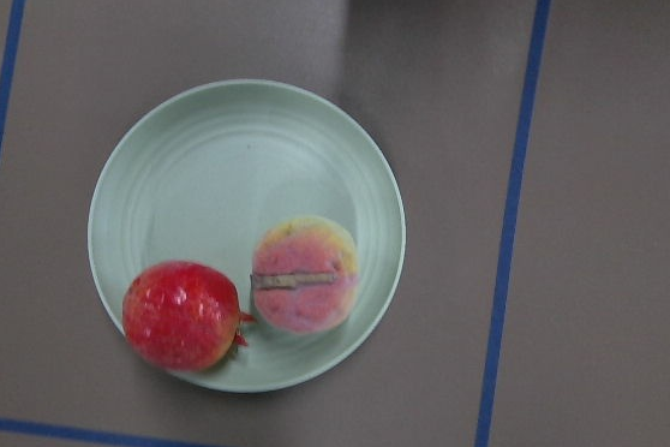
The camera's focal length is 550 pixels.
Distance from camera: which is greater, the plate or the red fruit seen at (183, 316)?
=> the plate
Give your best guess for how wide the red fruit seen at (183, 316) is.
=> 7.7 cm
